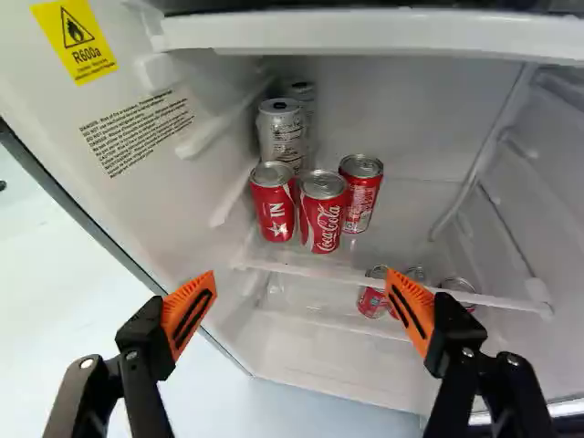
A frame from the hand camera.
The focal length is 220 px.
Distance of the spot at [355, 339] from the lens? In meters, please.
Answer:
0.552 m
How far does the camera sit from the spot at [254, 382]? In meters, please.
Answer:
0.514 m
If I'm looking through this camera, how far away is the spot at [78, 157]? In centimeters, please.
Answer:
11.5 cm
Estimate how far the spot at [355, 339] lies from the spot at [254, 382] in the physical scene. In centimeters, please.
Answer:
26.6 cm
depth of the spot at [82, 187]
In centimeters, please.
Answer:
12.1 cm
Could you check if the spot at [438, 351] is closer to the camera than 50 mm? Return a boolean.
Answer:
False
